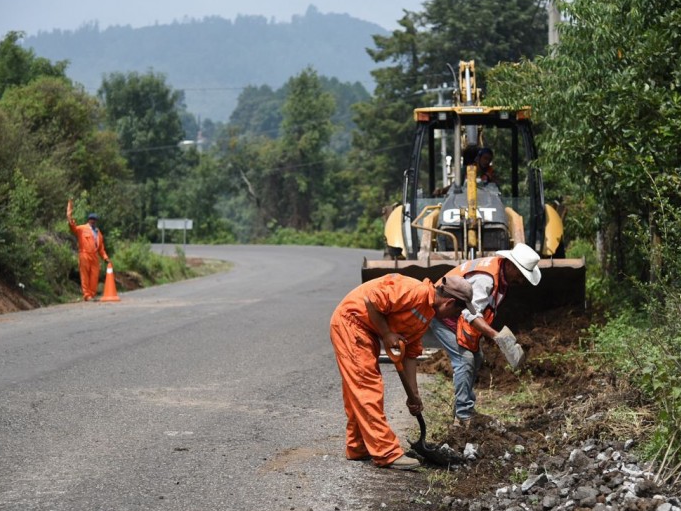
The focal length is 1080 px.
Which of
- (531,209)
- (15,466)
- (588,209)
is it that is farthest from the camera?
(588,209)

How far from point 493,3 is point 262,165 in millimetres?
32288

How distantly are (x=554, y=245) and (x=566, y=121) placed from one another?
1.62 m

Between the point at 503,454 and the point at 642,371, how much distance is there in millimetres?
1113

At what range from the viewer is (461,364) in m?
8.28

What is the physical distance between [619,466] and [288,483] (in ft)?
6.66

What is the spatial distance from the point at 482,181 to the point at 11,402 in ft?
21.3

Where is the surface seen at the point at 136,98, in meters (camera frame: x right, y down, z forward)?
(-13.77, -10.60, 72.99)

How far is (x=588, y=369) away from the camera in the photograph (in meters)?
9.84

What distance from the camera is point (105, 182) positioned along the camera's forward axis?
3376 centimetres

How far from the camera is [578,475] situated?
6.48 metres

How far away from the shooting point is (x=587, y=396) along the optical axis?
866cm

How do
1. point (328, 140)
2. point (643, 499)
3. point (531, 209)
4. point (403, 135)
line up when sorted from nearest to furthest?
point (643, 499) → point (531, 209) → point (403, 135) → point (328, 140)

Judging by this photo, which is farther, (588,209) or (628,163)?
(588,209)

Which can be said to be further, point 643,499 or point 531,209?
point 531,209

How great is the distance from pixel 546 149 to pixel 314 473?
728cm

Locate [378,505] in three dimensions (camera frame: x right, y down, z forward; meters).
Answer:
(0.22, 1.47, 6.34)

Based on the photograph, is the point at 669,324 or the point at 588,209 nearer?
the point at 669,324

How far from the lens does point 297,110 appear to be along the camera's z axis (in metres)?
76.3

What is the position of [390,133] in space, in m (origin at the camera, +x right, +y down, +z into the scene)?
(2.77, -6.76, 59.61)

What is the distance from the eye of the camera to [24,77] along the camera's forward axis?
4017cm

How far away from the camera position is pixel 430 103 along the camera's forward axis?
53219mm

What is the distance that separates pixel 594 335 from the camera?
11.5 metres
